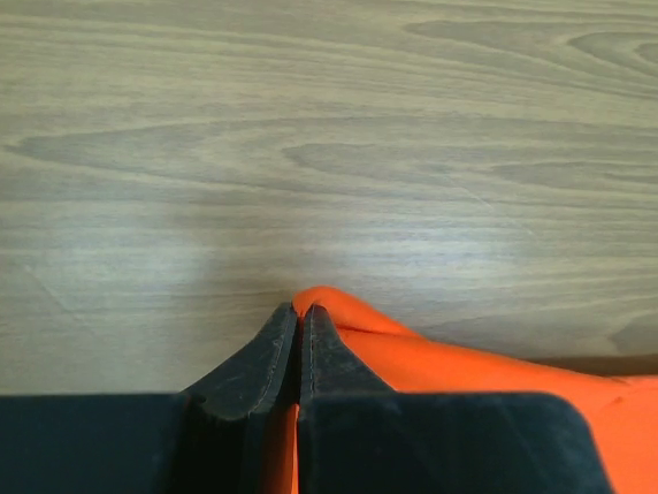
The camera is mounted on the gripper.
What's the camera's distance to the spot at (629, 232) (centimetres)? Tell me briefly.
Seen from the camera, the spot at (629, 232) lies at a depth of 27.0 centimetres.
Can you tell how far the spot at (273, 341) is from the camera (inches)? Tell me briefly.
The distance from the camera to the spot at (273, 341) is 4.2 inches.
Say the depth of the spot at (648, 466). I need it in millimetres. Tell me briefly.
The camera is separated from the spot at (648, 466) by 264 millimetres.
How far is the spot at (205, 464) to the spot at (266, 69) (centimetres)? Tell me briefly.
As the crow flies, the spot at (205, 464) to the spot at (266, 69) is 20.7 centimetres.
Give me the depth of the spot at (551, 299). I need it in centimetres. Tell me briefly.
The distance between the lens and the spot at (551, 299) is 25.8 centimetres.
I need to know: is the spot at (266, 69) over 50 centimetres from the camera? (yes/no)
no
